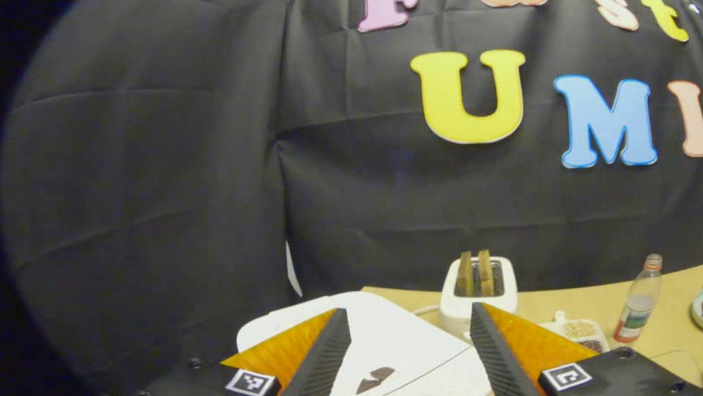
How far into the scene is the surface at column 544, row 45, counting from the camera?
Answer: ~537 mm
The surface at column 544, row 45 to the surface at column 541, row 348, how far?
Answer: ~891 mm
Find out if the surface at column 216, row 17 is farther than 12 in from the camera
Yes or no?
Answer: yes
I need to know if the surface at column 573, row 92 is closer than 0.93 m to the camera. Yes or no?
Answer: yes
